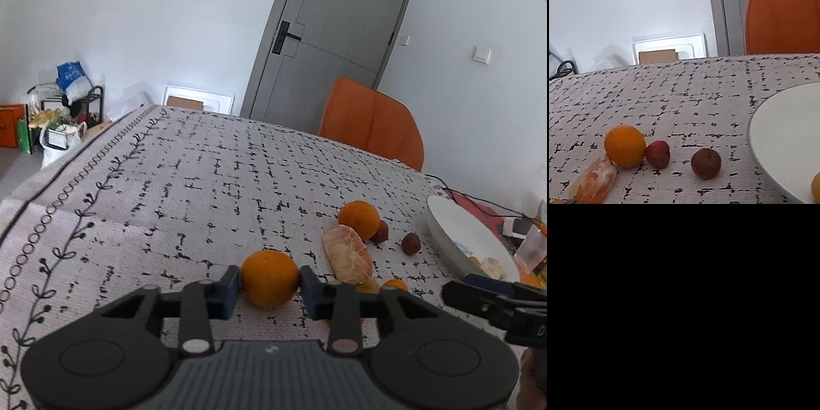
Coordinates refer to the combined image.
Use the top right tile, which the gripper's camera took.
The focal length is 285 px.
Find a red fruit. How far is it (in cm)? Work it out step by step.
Position in the image: (658, 153)
Endpoints: (657, 140), (657, 169)
Size in the image = 169 - 140 = 29 px
Physical size: about 2.6 cm
Depth = focal length * physical size / size in the image = 285 * 2.6 / 29 = 25.6 cm
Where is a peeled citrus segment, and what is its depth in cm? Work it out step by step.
Position in the image: (594, 180)
Endpoints: (583, 173), (608, 193)
Size in the image = sqrt((608 - 583)^2 + (193 - 173)^2) = 32 px
Physical size: about 2.7 cm
Depth = focal length * physical size / size in the image = 285 * 2.7 / 32 = 24.0 cm
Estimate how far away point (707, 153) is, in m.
0.233
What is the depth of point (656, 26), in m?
1.705
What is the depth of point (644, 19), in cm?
169.9
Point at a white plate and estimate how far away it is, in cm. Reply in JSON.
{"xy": [796, 121], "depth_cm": 24.7}
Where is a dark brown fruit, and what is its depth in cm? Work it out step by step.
Position in the image: (706, 163)
Endpoints: (695, 152), (717, 175)
Size in the image = sqrt((717 - 695)^2 + (175 - 152)^2) = 32 px
Physical size: about 2.6 cm
Depth = focal length * physical size / size in the image = 285 * 2.6 / 32 = 23.2 cm
